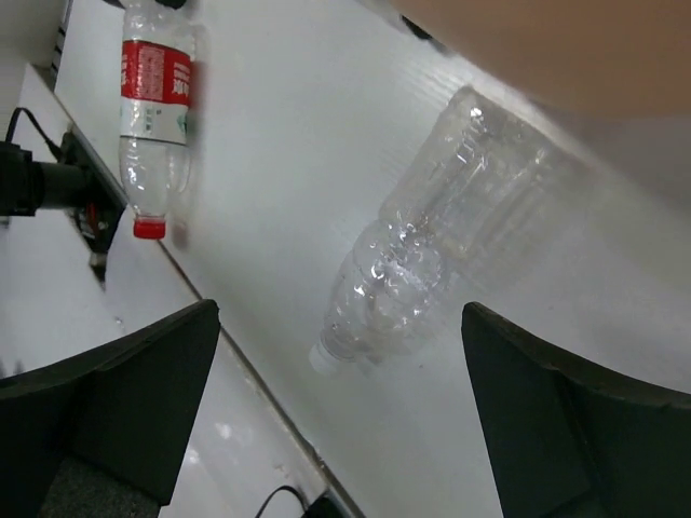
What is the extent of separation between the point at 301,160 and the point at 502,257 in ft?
0.604

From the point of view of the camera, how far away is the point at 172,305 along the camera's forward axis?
1.586 ft

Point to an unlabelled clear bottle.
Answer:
(432,264)

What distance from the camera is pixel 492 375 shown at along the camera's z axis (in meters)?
0.116

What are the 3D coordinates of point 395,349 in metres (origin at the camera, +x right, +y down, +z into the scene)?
(0.030, 0.069, 0.313)

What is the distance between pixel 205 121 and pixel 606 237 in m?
0.376

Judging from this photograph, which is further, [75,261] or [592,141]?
[75,261]

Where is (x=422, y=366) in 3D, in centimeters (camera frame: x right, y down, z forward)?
(4.8, 7.9, 30.1)

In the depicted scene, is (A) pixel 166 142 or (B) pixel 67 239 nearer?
(A) pixel 166 142

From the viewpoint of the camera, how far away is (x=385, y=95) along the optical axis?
0.995ft

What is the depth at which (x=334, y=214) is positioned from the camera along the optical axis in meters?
0.339

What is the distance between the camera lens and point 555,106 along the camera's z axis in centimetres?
23.8

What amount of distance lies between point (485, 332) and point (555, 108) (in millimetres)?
174

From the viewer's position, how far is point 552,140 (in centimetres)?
24.1

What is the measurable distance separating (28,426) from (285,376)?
331 millimetres

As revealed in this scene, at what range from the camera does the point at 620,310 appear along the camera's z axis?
0.227 metres

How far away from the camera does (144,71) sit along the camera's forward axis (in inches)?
15.65
